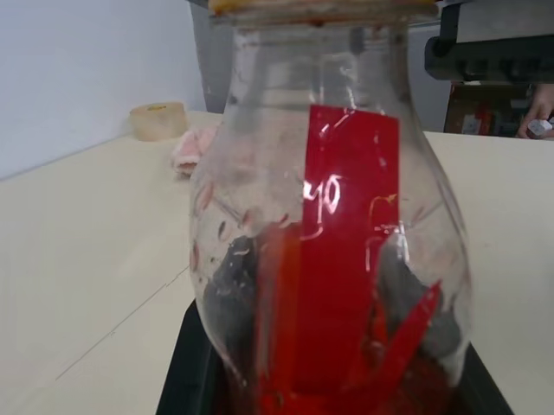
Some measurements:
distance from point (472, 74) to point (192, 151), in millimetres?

356 millimetres

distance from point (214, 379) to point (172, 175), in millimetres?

429 millimetres

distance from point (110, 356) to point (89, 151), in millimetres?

467 millimetres

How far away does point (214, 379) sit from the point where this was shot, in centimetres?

6.1 centimetres

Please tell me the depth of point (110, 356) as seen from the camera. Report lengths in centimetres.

21.9 centimetres

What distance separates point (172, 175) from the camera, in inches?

18.2 inches

